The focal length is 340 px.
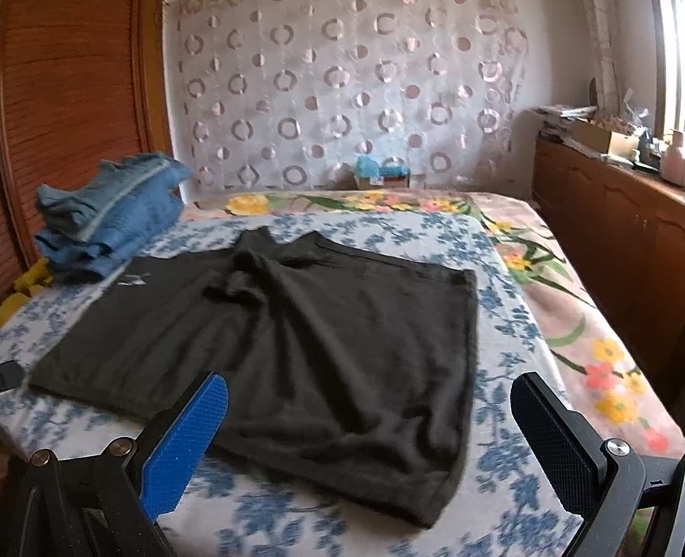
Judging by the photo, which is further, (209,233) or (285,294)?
(209,233)

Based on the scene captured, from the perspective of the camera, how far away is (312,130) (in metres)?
1.939

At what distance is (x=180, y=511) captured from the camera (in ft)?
0.355

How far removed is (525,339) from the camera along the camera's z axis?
0.658 ft

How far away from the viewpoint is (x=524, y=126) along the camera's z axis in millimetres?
1695

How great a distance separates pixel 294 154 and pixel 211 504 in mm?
2106

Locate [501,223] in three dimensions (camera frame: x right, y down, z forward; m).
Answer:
(0.518, -0.184, 1.038)

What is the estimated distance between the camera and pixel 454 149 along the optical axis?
1844 mm

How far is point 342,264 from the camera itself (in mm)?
282

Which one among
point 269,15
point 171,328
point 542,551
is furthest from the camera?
point 269,15

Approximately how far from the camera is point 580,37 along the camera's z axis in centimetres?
131.6

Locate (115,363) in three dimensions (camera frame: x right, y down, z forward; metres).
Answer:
(-0.150, 0.054, 0.185)

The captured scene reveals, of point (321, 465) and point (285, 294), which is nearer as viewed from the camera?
point (321, 465)

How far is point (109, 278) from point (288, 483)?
0.996 feet

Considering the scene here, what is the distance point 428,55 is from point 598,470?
208.9cm

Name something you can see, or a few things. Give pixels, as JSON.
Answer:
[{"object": "brown wood closet", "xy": [53, 87]}]

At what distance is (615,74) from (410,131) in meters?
1.288

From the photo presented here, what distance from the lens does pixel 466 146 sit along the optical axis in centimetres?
181.7
